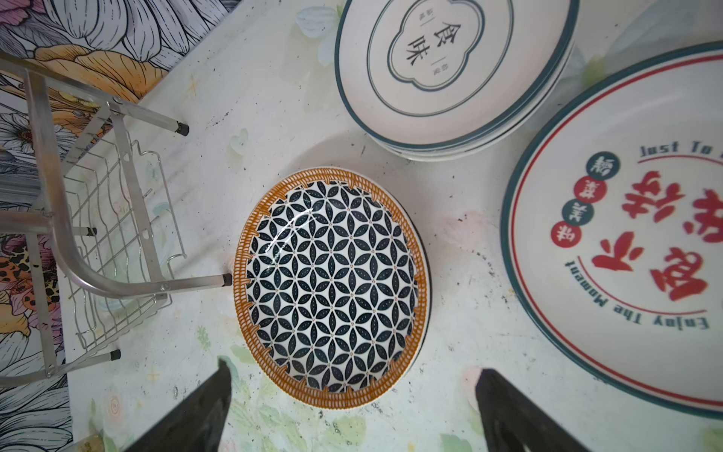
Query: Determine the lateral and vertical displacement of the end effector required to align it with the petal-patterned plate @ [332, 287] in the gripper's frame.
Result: 2.0 cm left, then 7.1 cm down
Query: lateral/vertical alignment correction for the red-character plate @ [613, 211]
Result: 18.2 cm right, then 2.5 cm up
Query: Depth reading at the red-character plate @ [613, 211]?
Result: 17.6 cm
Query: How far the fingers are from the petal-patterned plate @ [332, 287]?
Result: 16.7 cm
